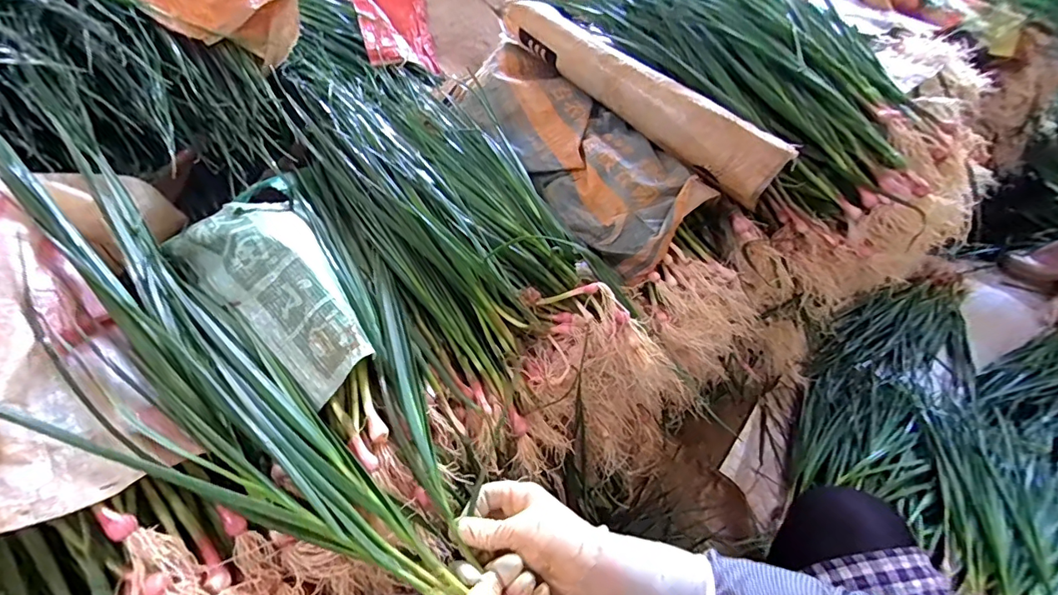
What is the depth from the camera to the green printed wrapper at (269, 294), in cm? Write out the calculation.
Opposite edges: (194, 223), (347, 378)
Actual span across the view ≈ 20.8 cm
Span in pixels = √((347 - 194)² + (378 - 223)²) = 218 px
Focal length ≈ 480 px
Distance from the camera = focal length × actual span / span in pixels = 480 × 20.8 / 218 = 45.8 cm
